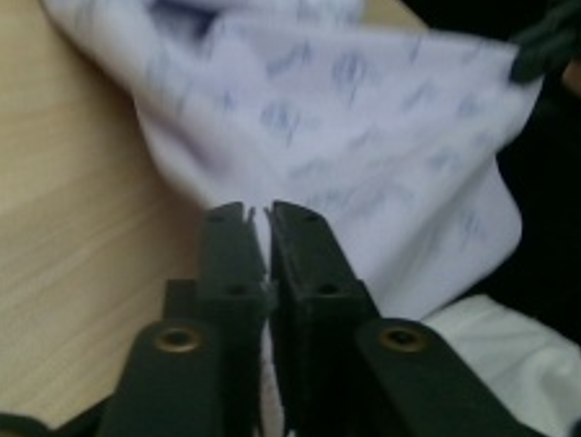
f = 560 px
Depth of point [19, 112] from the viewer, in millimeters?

194 millimeters

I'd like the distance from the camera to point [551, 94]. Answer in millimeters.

490 millimeters

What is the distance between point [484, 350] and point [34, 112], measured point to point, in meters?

0.288 meters

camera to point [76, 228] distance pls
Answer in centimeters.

18.1 centimeters

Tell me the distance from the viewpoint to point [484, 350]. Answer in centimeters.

35.7 centimeters

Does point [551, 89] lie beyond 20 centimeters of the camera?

yep

